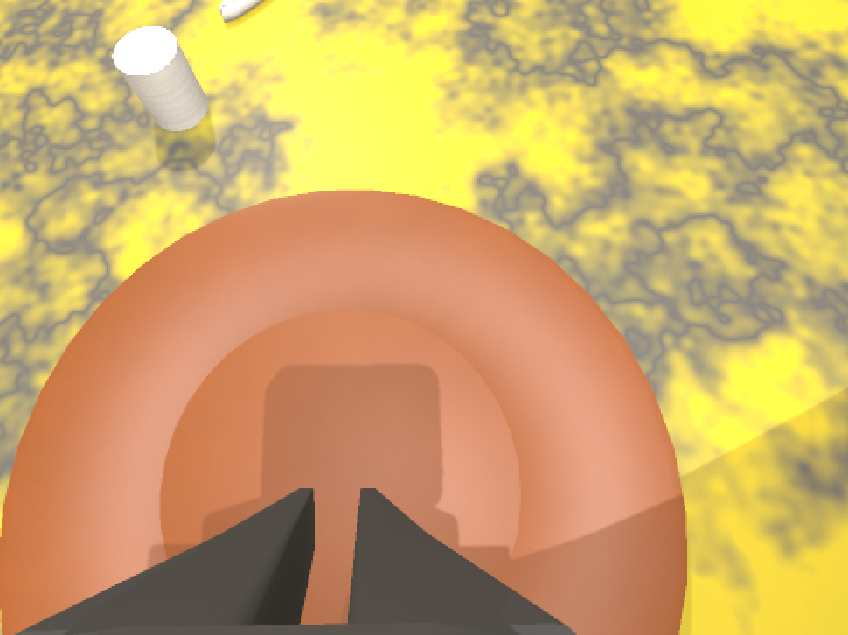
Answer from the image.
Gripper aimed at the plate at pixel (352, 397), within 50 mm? yes
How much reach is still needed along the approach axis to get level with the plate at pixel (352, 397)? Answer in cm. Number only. 3.9
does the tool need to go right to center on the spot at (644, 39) yes
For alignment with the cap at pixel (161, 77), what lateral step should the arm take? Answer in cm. 7.5 left
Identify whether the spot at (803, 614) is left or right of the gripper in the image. right
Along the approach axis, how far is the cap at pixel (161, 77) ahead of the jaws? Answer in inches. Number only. 2.8
